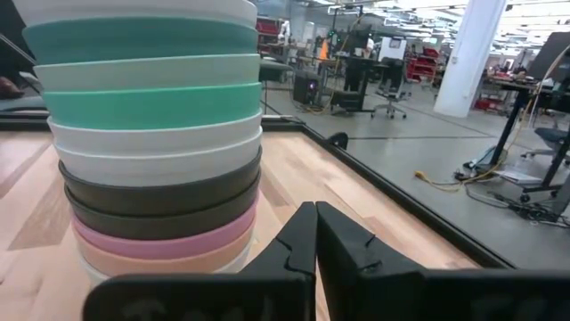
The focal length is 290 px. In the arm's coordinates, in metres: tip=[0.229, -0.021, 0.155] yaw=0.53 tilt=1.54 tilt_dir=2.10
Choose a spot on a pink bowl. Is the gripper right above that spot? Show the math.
Pink bowl: pixel (194, 245)
Spot straight below the gripper: below the picture
Offset right in the picture ≈ -0.063 m
Offset up in the picture ≈ 0.073 m
Picture right, in the arm's axes = (cos(yaw), sin(yaw)) = (cos(0.53), sin(0.53)) = (0.863, 0.506)
Picture up, in the arm's axes = (-sin(yaw), cos(yaw)) = (-0.506, 0.863)
Move = offset right × picture right + offset up × picture up = -0.063 × (0.863, 0.506) + 0.073 × (-0.506, 0.863) = (-0.091, 0.031) m
New position = tip + move = (0.229, -0.021) + (-0.091, 0.031) = (0.138, 0.010) m
Distance to move = √((-0.091)² + 0.031²) = 0.096 m
Lined up (within 0.02 m)? 0.096 ≥ 0.02, so no
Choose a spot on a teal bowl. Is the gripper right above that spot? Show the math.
Teal bowl: pixel (189, 106)
Spot straight below the gripper: below the picture
Offset right in the picture ≈ -0.070 m
Offset up in the picture ≈ 0.074 m
Picture right, in the arm's axes = (cos(yaw), sin(yaw)) = (cos(0.53), sin(0.53)) = (0.863, 0.506)
Picture up, in the arm's axes = (-sin(yaw), cos(yaw)) = (-0.506, 0.863)
Move = offset right × picture right + offset up × picture up = -0.070 × (0.863, 0.506) + 0.074 × (-0.506, 0.863) = (-0.098, 0.028) m
New position = tip + move = (0.229, -0.021) + (-0.098, 0.028) = (0.131, 0.007) m
Distance to move = √((-0.098)² + 0.028²) = 0.102 m
Lined up (within 0.02 m)? 0.102 ≥ 0.02, so no
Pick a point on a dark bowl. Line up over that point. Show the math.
Dark bowl: pixel (171, 200)
Spot straight below the gripper: below the picture
Offset right in the picture ≈ -0.078 m
Offset up in the picture ≈ 0.067 m
Picture right, in the arm's axes = (cos(yaw), sin(yaw)) = (cos(0.53), sin(0.53)) = (0.863, 0.506)
Picture up, in the arm's axes = (-sin(yaw), cos(yaw)) = (-0.506, 0.863)
Move = offset right × picture right + offset up × picture up = -0.078 × (0.863, 0.506) + 0.067 × (-0.506, 0.863) = (-0.101, 0.018) m
New position = tip + move = (0.229, -0.021) + (-0.101, 0.018) = (0.128, -0.003) m
Distance to move = √((-0.101)² + 0.018²) = 0.103 m
Lined up already (within 0.02 m)? 0.103 ≥ 0.02, so no
